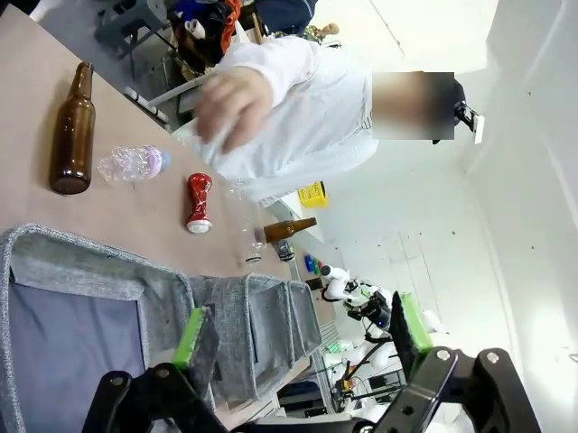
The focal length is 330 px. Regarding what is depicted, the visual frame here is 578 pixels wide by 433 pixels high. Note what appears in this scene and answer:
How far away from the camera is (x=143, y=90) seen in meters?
2.122

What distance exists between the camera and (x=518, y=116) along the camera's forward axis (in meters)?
1.935

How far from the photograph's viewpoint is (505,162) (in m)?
2.380

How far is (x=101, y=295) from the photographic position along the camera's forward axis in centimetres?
34.8

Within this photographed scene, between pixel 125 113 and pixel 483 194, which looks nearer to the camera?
pixel 125 113

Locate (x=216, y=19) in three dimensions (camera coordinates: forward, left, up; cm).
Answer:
(181.2, 47.4, 131.2)

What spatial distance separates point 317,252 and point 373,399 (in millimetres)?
1526

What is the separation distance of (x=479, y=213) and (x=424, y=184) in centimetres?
70.0

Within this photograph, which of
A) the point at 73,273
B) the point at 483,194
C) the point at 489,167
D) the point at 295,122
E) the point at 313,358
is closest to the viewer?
the point at 73,273

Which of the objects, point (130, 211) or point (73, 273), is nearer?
point (73, 273)

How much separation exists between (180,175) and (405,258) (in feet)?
10.358

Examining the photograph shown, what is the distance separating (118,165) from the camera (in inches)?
17.33

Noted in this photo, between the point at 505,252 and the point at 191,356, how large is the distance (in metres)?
3.505

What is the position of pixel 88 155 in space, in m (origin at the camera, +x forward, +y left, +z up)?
(0.335, 0.241, 0.079)

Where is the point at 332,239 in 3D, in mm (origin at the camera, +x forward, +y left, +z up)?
(3722, -497, -208)

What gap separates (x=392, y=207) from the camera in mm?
3532

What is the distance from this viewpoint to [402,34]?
308.8 cm

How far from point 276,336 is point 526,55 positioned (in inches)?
87.81

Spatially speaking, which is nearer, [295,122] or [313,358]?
[295,122]

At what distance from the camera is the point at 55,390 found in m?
0.235

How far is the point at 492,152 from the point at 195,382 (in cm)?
315.4

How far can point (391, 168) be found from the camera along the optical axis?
3.438 meters

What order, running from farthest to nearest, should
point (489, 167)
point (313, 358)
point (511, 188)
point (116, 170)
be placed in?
1. point (489, 167)
2. point (511, 188)
3. point (313, 358)
4. point (116, 170)
